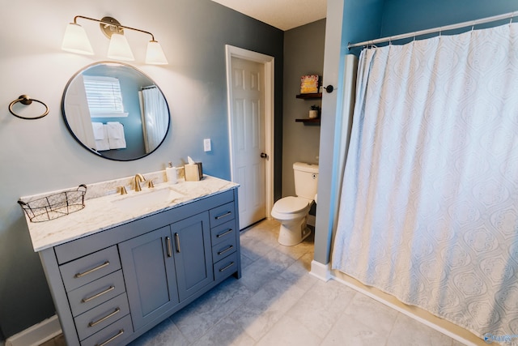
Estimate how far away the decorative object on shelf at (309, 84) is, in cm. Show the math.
Edge pixels: (309, 74), (309, 93)
True span ≈ 20.2 cm
Apparent span = 93 - 74 = 19 px
Focal length ≈ 230 px
Depth = focal length * true span / apparent span = 230 * 20.2 / 19 = 244.5 cm
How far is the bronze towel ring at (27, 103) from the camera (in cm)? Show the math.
Edge pixels: (10, 102), (46, 116)
True span ≈ 21.2 cm
Apparent span = sqrt((46 - 10)^2 + (116 - 102)^2) = 39 px
Depth = focal length * true span / apparent span = 230 * 21.2 / 39 = 125.0 cm
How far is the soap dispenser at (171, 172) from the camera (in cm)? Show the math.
Edge pixels: (171, 161), (172, 183)
True span ≈ 18.2 cm
Apparent span = sqrt((172 - 171)^2 + (183 - 161)^2) = 22 px
Depth = focal length * true span / apparent span = 230 * 18.2 / 22 = 190.3 cm
